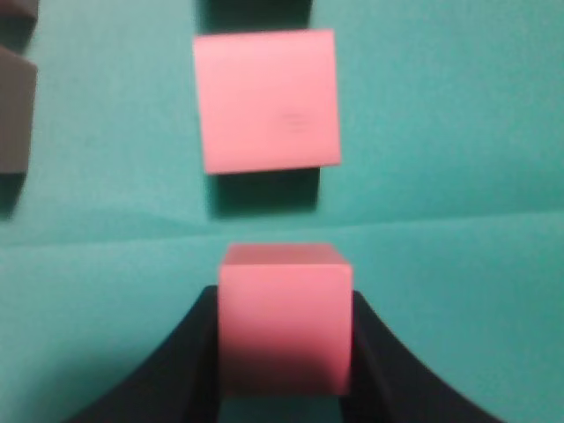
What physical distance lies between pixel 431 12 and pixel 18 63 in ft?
0.36

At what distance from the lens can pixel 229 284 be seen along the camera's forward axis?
0.10m

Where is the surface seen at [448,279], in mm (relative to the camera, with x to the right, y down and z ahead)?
(48, 24, 126)

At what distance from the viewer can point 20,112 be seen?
11.1cm

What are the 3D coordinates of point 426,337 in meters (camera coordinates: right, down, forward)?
(0.042, 0.041, 0.127)

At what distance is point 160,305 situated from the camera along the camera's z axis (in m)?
0.12

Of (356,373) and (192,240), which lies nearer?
(356,373)

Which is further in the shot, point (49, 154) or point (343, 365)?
point (49, 154)

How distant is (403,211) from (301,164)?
0.05 meters

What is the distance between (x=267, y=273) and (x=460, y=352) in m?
0.07

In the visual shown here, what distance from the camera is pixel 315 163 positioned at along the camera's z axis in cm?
9.2

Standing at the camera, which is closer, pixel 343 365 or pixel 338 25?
pixel 343 365

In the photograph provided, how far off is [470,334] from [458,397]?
2.42 inches

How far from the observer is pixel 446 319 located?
0.13m

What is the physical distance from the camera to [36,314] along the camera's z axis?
11.8 centimetres

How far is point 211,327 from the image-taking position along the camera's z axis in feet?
0.32

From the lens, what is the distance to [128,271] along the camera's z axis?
0.391 ft

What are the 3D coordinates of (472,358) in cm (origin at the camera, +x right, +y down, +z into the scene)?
(5.6, 4.8, 12.9)

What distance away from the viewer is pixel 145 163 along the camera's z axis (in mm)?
117

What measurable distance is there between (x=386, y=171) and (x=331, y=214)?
0.02m

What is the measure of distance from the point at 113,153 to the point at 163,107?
1.8 cm
